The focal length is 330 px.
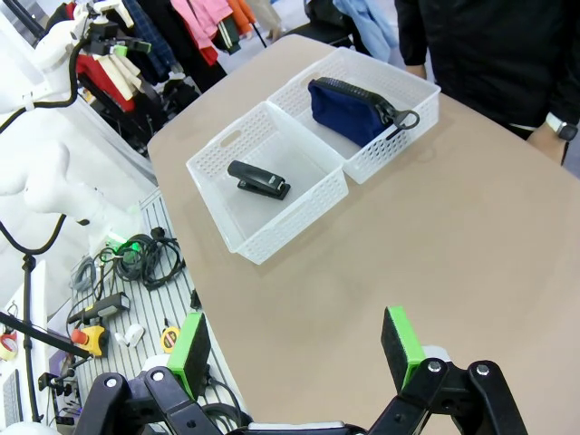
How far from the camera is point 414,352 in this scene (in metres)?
0.101

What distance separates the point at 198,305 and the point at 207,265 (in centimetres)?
17.3

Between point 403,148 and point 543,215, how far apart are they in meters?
0.256

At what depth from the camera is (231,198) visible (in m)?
0.651

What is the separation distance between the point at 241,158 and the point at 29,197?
22.63 inches

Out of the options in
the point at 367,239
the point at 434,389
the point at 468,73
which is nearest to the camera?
the point at 434,389

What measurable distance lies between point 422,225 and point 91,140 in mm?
1850

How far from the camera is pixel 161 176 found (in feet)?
2.695

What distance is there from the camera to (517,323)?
1.059 ft

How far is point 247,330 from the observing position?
482mm

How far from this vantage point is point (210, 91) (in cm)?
96.6

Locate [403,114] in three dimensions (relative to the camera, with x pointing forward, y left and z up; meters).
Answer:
(0.463, -0.172, 0.167)

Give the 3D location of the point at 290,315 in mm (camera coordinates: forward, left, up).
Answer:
(465, 0, -132)

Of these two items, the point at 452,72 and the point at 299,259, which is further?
the point at 452,72

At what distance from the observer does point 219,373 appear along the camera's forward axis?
60.5 cm

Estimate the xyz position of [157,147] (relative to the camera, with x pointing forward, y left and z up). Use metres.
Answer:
(0.926, 0.403, 0.234)

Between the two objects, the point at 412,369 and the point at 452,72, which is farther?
the point at 452,72

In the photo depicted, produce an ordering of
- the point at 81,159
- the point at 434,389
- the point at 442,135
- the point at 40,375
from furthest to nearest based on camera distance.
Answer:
1. the point at 81,159
2. the point at 40,375
3. the point at 442,135
4. the point at 434,389

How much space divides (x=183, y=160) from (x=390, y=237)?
1.888 feet

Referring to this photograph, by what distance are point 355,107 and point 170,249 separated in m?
0.616

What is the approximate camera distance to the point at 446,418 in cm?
30.6

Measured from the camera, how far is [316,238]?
515mm

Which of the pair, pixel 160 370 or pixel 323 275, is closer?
pixel 160 370
